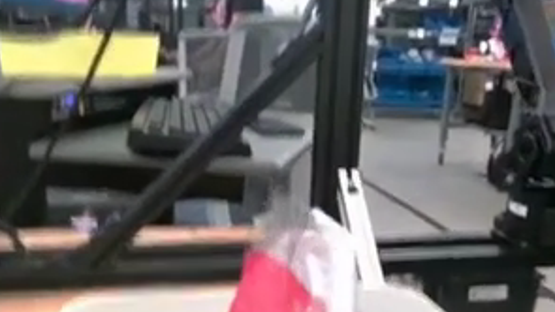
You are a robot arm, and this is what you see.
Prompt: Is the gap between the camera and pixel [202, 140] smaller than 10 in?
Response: no

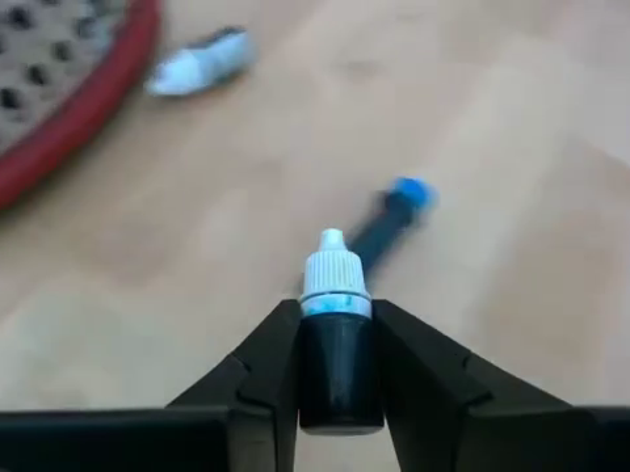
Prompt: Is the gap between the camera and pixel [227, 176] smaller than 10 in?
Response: yes

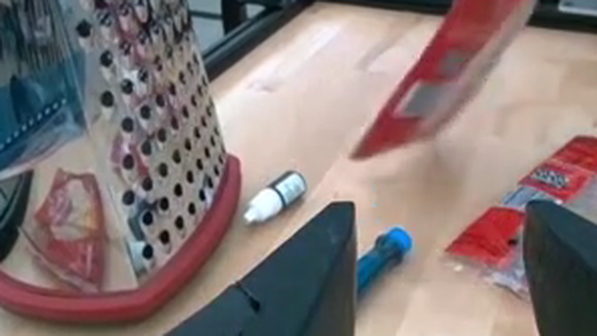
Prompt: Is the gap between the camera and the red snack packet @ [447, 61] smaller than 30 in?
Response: yes

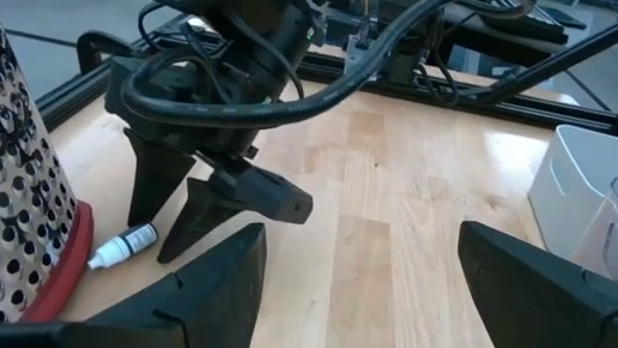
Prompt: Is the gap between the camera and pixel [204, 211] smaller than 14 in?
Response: yes

